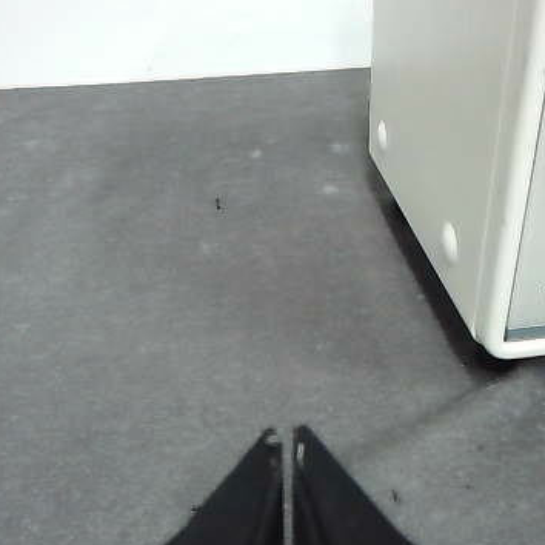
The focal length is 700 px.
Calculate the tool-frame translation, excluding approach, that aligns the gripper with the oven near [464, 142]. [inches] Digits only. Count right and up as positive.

+2.7, +1.1

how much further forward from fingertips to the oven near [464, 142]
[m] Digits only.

0.160

